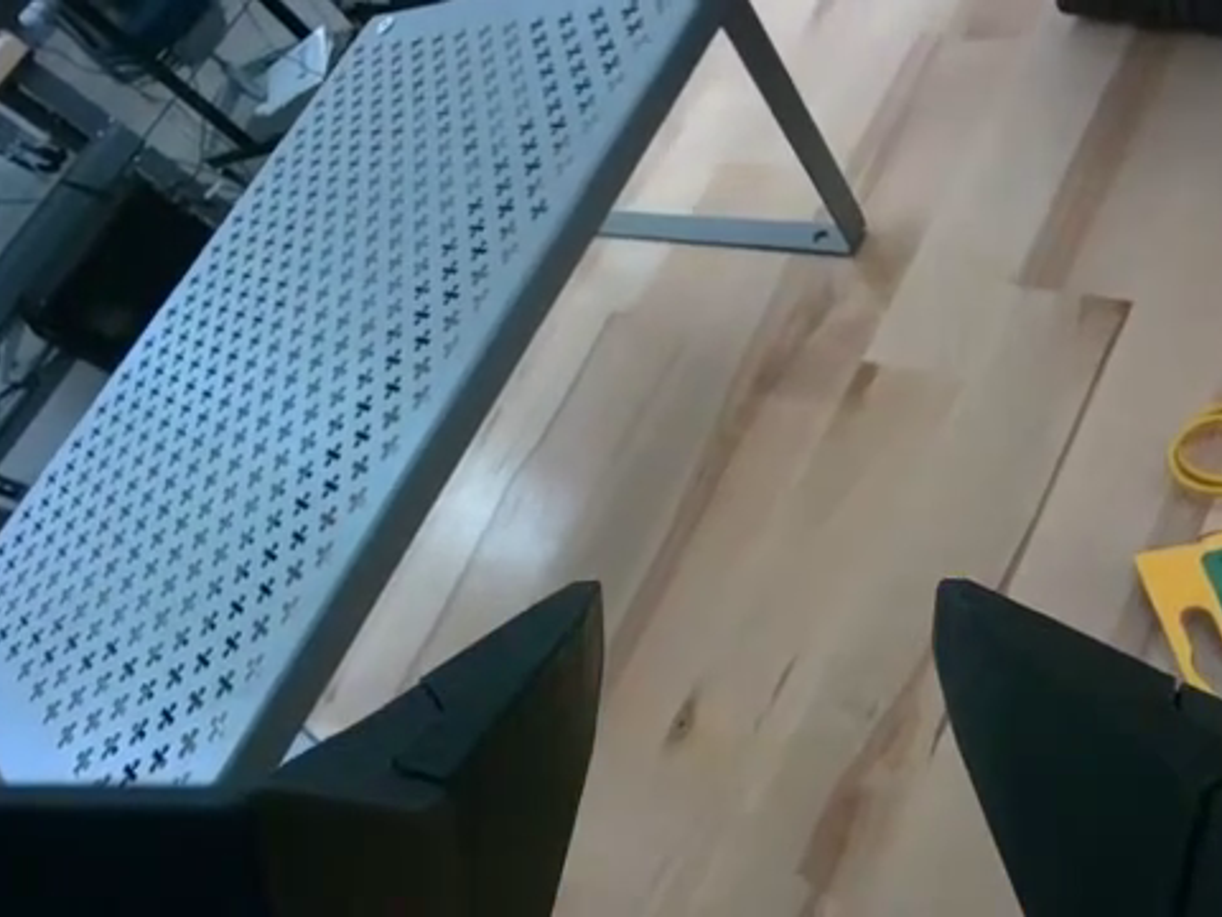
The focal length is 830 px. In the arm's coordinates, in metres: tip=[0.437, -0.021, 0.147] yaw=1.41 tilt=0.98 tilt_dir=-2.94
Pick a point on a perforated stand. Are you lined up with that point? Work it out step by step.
Perforated stand: at (148, 622)
Going straight down, the gripper lands at: (1003, 793)
Offset right in the image ≈ -0.209 m
Offset up in the image ≈ 0.042 m
Image right, in the arm's axes = (cos(yaw), sin(yaw)) = (cos(1.41), sin(1.41)) = (0.160, 0.987)
Image up, in the arm's axes = (-sin(yaw), cos(yaw)) = (-0.987, 0.160)
Move = offset right * image right + offset up * image up = -0.209 * (0.160, 0.987) + 0.042 * (-0.987, 0.160) = (-0.075, -0.200) m
Goal = tip + move = (0.437, -0.021) + (-0.075, -0.200) = (0.362, -0.221) m
Distance to move = sqrt((-0.075)^2 + (-0.200)^2) = 0.214 m
Lined up (within 0.02 m)? 0.214 >= 0.02, so no
